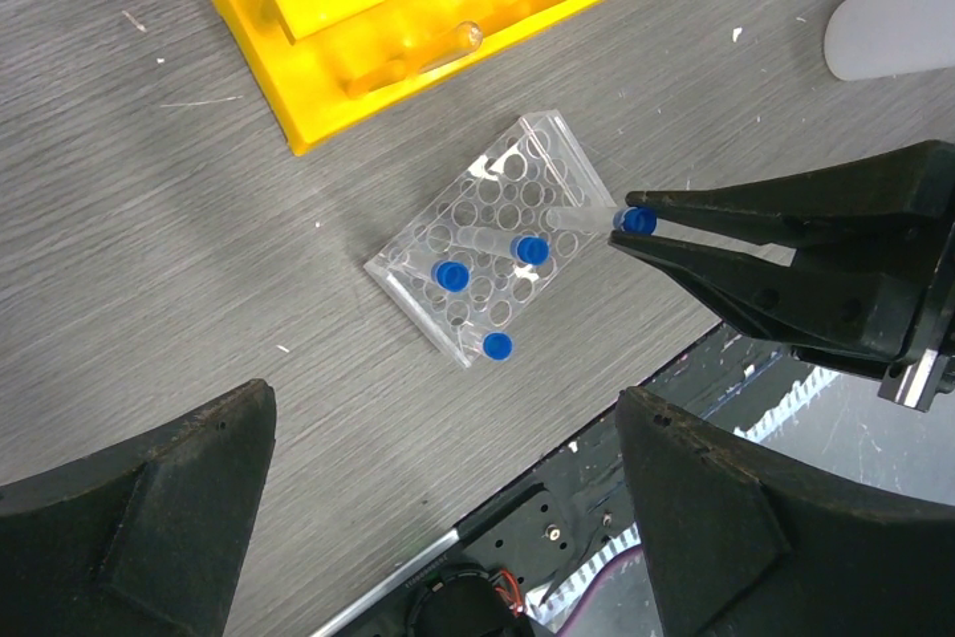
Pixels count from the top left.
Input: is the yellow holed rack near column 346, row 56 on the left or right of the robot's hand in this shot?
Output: left
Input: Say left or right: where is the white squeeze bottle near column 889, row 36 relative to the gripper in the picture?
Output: right
